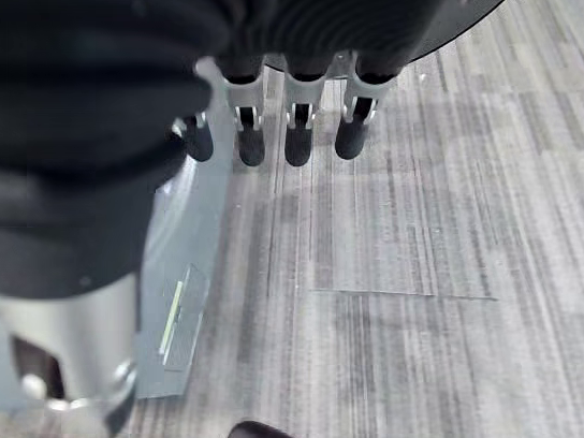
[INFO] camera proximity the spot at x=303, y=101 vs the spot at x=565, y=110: The spot at x=303, y=101.
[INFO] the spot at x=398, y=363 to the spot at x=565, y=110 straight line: 59.6 centimeters.
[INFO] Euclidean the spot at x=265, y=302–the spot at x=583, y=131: 66.7 centimeters.
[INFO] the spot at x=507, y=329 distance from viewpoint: 48.3 centimeters.
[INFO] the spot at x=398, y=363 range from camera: 47.7 centimeters.
